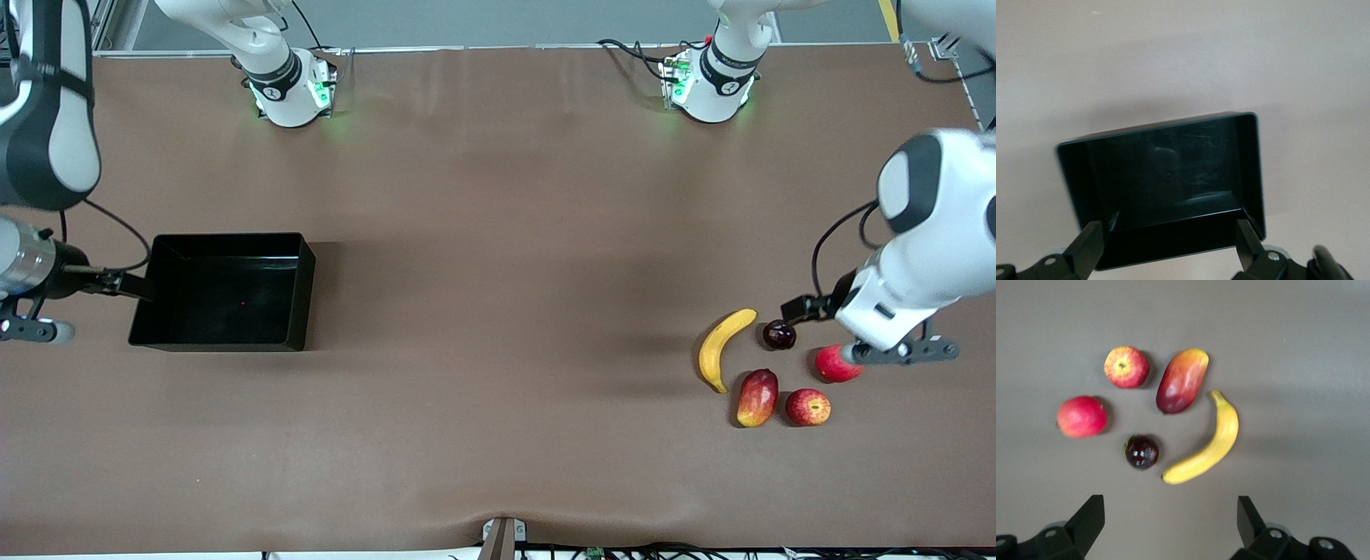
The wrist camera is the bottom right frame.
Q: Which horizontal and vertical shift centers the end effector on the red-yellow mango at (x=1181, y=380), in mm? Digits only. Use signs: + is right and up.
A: 5, 111
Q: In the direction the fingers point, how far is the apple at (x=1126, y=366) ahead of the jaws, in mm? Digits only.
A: 201
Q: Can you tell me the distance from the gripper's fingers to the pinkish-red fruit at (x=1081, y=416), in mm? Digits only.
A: 272
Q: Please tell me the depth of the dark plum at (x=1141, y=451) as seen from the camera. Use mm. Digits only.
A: 387
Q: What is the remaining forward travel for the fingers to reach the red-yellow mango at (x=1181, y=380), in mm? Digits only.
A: 204
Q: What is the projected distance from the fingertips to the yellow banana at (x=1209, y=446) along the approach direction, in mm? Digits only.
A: 233
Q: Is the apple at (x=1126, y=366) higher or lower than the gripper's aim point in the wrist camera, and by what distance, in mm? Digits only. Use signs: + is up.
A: 133
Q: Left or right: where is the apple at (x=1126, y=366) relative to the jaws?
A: left
